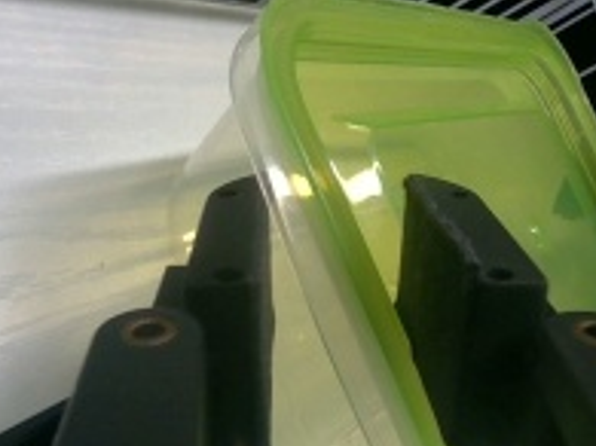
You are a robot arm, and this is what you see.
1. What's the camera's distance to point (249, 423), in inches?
3.2 in
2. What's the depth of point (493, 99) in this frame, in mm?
187 mm
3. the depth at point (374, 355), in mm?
94 mm
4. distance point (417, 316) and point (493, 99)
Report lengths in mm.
109 mm
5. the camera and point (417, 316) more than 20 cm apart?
No
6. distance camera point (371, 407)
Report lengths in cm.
9.5 cm
